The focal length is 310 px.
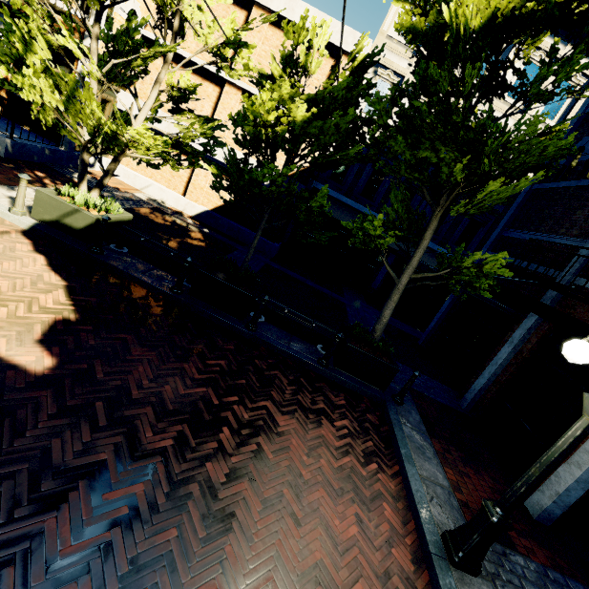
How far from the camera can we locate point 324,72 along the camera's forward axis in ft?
39.1

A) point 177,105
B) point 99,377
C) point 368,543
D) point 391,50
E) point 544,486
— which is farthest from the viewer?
point 391,50

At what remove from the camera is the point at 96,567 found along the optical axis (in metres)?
2.46

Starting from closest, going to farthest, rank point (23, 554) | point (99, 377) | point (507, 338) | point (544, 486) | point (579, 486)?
1. point (23, 554)
2. point (99, 377)
3. point (579, 486)
4. point (544, 486)
5. point (507, 338)

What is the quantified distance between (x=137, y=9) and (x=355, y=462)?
16.1 meters

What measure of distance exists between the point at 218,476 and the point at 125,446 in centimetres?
108

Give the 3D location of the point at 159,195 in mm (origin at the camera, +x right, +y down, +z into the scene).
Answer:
(-5875, -4346, 13423)

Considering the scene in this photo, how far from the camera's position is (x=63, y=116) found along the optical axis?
6160 millimetres

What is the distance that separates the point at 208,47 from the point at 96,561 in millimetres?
7837

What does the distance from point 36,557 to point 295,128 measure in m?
6.18

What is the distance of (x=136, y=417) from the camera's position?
3.77 m

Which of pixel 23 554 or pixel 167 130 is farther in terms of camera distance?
pixel 167 130

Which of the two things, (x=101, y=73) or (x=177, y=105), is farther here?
(x=177, y=105)

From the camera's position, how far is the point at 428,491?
4759 millimetres

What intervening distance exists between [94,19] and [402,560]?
986cm

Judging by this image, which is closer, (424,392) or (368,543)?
(368,543)

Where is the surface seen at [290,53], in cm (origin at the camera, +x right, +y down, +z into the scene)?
(-7, -474, 598)

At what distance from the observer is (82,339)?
4.49 m

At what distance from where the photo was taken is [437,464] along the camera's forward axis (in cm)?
550

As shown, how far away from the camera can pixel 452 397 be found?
341 inches

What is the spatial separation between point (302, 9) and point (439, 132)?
1050cm

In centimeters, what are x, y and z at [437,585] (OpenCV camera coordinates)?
(164, 333, 350)

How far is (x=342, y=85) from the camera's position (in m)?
5.02
